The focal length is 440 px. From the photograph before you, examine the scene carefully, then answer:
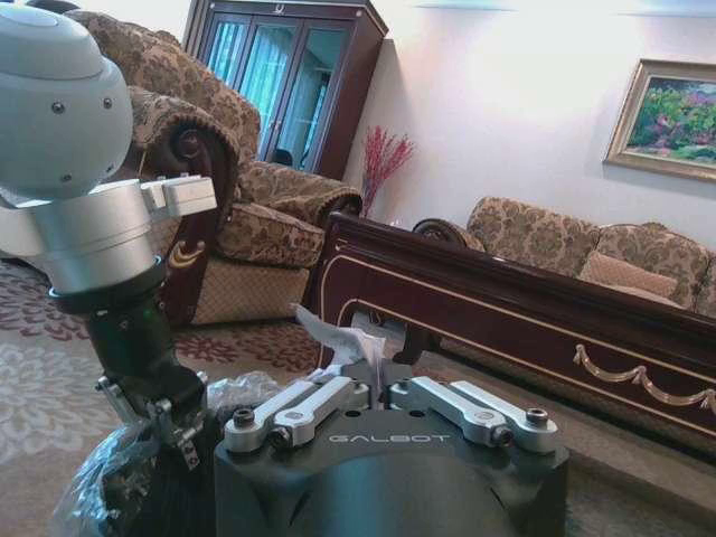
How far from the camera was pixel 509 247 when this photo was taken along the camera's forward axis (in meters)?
2.666

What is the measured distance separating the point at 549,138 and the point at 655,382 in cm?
247.7

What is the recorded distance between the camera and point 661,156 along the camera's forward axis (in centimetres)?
262.9

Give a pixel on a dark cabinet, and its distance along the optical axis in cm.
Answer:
(285, 78), 337.2 cm

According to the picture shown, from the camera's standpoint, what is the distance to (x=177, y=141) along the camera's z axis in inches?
43.71

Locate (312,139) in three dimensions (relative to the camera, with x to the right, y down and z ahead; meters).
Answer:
(-0.290, -0.990, 3.275)

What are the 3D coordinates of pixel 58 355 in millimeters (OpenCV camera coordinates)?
(-682, 195, 1014)

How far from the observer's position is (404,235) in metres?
1.020

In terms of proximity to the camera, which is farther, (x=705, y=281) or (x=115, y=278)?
(x=705, y=281)

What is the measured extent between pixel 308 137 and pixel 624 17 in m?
2.239

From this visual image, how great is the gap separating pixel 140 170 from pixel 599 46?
301.1cm

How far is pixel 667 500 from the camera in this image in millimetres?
1245

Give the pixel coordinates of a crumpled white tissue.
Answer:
[337, 341]

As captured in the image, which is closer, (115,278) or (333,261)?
(115,278)

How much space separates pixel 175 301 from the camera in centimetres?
127.2

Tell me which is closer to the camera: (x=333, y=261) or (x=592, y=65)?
(x=333, y=261)

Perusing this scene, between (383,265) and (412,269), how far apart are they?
75 millimetres

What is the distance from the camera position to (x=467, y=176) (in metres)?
3.133

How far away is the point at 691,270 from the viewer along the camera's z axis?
230.6 cm
